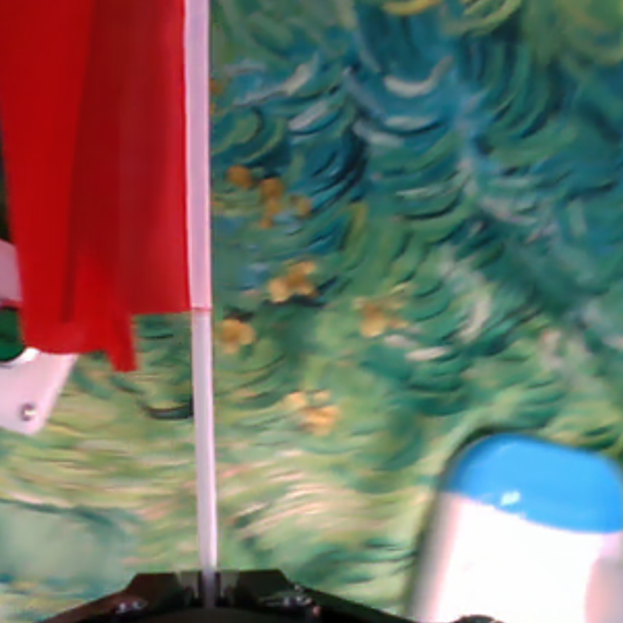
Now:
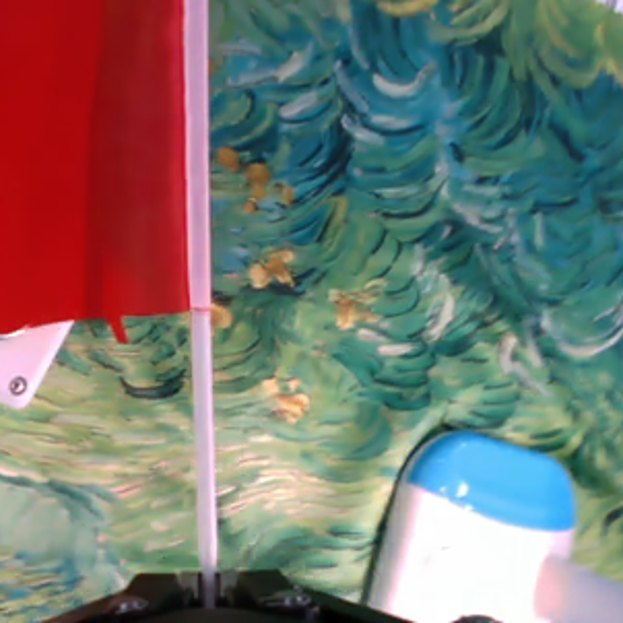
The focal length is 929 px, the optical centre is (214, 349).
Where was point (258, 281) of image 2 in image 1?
[279, 295]
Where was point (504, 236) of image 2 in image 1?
[539, 227]
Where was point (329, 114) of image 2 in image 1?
[340, 122]
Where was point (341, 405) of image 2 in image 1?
[372, 414]
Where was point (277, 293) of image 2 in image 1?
[299, 306]
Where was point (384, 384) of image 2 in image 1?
[418, 390]
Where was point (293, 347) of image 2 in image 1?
[319, 359]
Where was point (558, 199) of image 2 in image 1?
[595, 183]
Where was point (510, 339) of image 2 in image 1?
[552, 334]
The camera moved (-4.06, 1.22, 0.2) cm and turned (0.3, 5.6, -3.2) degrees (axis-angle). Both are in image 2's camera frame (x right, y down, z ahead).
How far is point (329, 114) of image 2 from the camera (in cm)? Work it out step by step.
In image 1: (340, 122)
Lens distortion: small
With the camera's turn undone = (340, 122) rotated by (-0.3, -5.6, 3.2) degrees = (261, 134)
Shift in x = 261 - 329 = -68 px
Pixels from centre = 261 - 214 = 47 px
Depth = (focal length * move right - pixels from centre * move ahead) / shift = (929 * (-4.06) - 47 * 0.2) / (-68) = (-3771.74 - 9.4) / (-68) = -3781.14 / (-68) = 55.6 cm
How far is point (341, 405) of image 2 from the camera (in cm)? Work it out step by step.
In image 1: (372, 414)
Lens distortion: small
With the camera's turn undone = (372, 414) rotated by (-0.3, -5.6, 3.2) degrees = (276, 424)
Shift in x = 276 - 341 = -65 px
Pixels from centre = 276 - 214 = 62 px
Depth = (focal length * move right - pixels from centre * move ahead) / shift = (929 * (-4.06) - 62 * 0.2) / (-65) = (-3771.74 - 12.4) / (-65) = -3784.14 / (-65) = 58.2 cm
